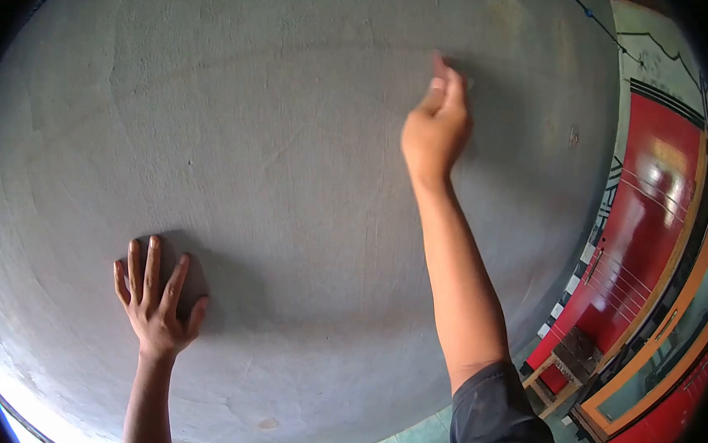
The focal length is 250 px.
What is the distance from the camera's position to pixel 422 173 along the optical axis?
0.26 meters

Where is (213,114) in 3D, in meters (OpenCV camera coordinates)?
(-0.132, -0.104, 0.199)

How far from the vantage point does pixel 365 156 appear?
0.29 metres

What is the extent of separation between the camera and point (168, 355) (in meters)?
0.23

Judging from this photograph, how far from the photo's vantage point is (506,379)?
198mm

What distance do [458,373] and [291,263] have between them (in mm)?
255

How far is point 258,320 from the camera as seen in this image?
328mm

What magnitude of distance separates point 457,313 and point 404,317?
227 millimetres

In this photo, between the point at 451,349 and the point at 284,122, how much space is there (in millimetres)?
323

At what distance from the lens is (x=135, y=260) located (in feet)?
0.68

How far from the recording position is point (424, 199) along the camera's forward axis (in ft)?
0.88

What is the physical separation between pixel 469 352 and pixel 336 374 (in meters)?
0.34

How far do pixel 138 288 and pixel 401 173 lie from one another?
36.3 cm

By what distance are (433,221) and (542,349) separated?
1619mm

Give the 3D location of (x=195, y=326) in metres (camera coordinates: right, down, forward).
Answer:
(-0.211, 0.137, 0.268)

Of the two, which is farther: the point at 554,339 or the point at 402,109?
the point at 554,339

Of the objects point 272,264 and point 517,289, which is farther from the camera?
point 517,289

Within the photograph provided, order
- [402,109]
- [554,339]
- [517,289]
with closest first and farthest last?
[402,109]
[517,289]
[554,339]

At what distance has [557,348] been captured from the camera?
0.80 m

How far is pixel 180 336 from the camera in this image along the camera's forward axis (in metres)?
0.25

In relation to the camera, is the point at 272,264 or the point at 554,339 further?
the point at 554,339

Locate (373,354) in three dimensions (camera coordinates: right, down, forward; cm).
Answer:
(4.4, 28.6, 49.3)

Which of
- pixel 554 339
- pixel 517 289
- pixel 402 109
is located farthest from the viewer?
pixel 554 339
